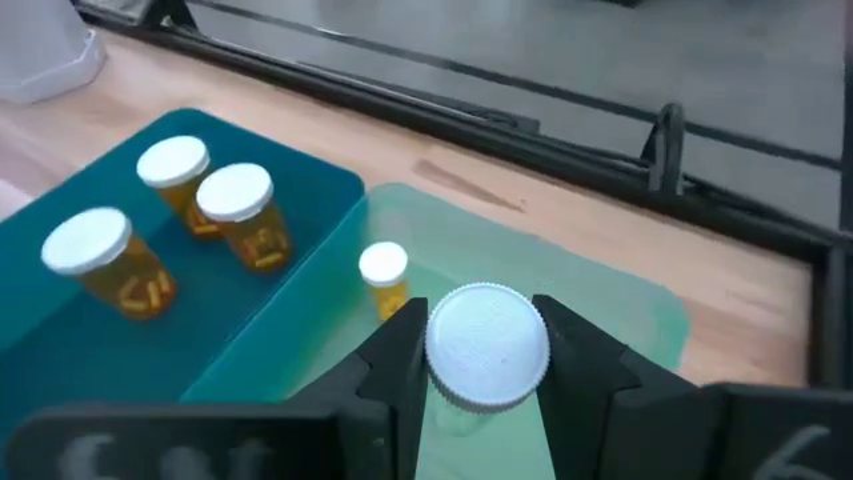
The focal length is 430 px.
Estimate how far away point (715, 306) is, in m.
0.290
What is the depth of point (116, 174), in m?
0.310
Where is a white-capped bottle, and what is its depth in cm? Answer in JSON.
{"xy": [485, 344], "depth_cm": 8.9}
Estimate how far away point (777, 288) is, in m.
0.297
